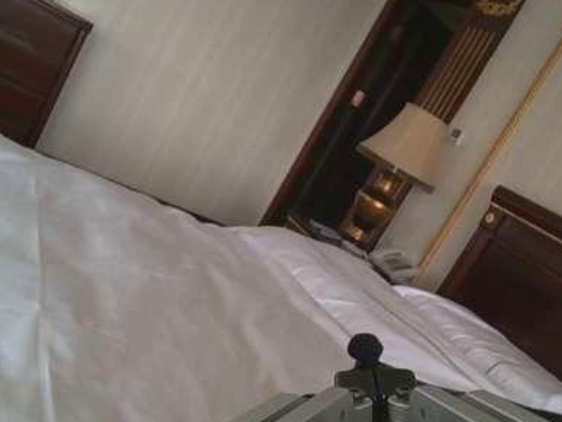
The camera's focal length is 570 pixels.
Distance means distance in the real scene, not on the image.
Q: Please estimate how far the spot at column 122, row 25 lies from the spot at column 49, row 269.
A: 2.64 m.
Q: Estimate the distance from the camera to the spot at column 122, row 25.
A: 3.25 m.
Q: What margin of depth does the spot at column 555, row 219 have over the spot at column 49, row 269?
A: 1.24 m.
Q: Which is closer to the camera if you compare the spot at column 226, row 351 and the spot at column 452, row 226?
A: The spot at column 226, row 351.
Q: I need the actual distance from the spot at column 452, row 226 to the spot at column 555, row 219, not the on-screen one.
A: 0.56 m.
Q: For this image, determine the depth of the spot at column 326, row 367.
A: 1.08 m.
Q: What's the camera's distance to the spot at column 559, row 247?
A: 2.12 m.
